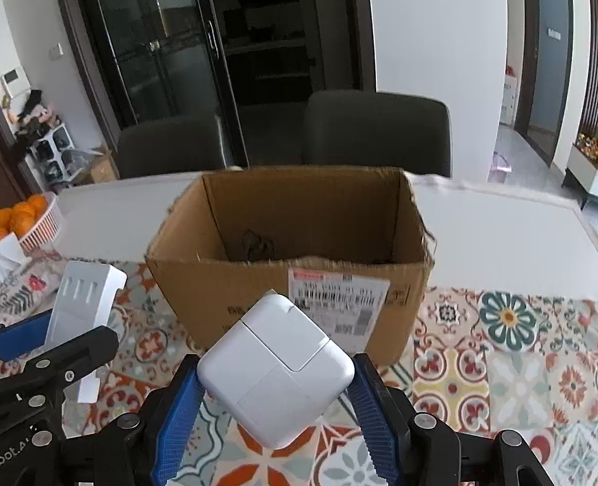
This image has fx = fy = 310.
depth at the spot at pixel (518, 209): 50.4 cm.
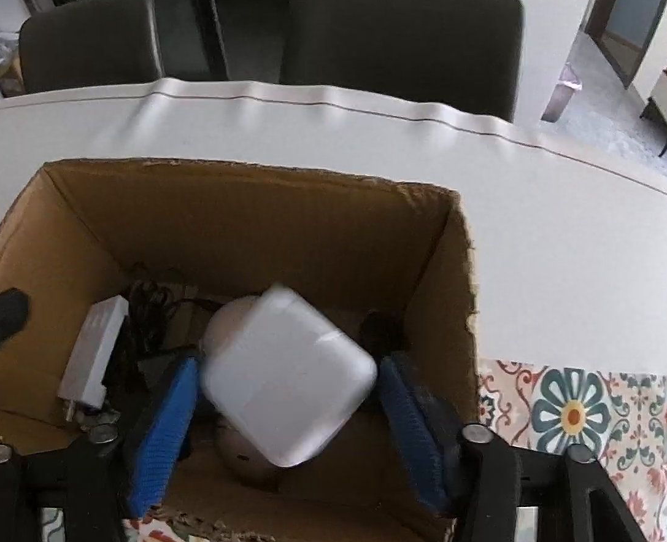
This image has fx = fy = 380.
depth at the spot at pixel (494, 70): 50.0 cm.
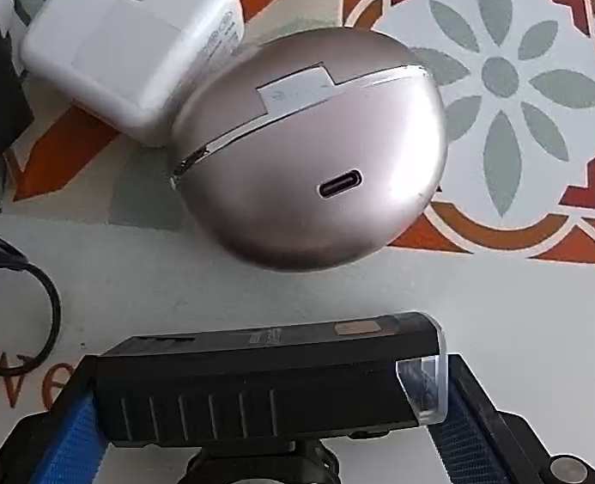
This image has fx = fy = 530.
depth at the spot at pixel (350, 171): 10.6 cm.
